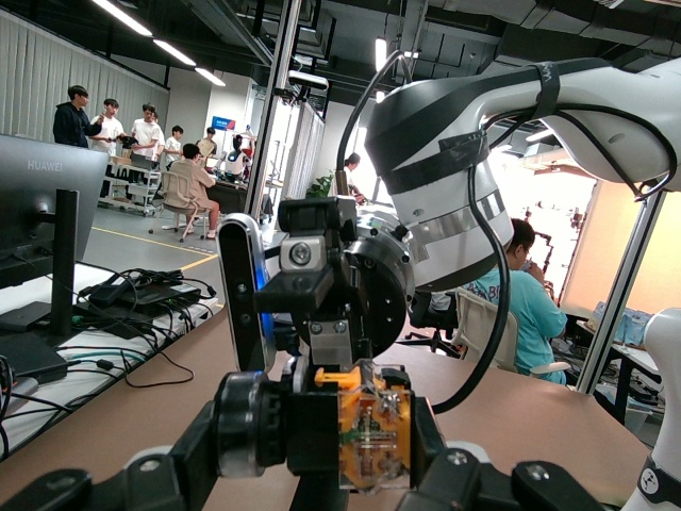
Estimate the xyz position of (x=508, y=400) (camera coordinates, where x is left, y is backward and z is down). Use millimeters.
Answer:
(-477, -1192, 409)

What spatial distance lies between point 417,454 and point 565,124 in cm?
40.0

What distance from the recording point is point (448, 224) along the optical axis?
365mm

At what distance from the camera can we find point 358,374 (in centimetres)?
15.0

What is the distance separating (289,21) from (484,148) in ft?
3.943

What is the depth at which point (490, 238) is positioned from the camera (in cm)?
34.6

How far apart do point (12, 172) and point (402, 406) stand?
980 mm

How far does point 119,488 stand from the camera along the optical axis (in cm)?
10.5

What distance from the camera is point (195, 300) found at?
4.413ft

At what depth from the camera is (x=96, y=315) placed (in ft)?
3.449

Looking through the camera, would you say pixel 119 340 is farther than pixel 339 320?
Yes

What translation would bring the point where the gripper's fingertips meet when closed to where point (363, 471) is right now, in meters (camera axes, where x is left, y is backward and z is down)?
(-0.017, 0.032, 0.006)

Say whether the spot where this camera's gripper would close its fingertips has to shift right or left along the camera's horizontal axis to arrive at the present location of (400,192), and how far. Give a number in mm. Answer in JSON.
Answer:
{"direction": "right", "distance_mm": 62}

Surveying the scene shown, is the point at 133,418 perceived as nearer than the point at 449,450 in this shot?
No

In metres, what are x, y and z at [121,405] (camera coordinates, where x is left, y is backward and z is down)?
(0.412, -0.759, 0.269)

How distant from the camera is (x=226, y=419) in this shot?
13.4 cm

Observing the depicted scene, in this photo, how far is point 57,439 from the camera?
2.105 ft

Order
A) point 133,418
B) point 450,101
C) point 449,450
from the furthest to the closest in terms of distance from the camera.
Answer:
1. point 133,418
2. point 450,101
3. point 449,450

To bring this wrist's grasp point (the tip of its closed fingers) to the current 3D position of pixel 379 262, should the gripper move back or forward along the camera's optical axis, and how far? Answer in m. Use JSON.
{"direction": "forward", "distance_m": 0.131}

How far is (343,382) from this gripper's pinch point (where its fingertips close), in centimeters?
3.0

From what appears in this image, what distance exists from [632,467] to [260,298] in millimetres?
1166

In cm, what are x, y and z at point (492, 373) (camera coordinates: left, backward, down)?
(-50.4, -139.5, 38.4)

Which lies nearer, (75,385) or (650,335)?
(650,335)

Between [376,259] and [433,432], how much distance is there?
175mm

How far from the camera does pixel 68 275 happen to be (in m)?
0.958

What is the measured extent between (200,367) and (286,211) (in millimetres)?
836

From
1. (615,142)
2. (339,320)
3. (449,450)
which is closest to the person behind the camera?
(449,450)
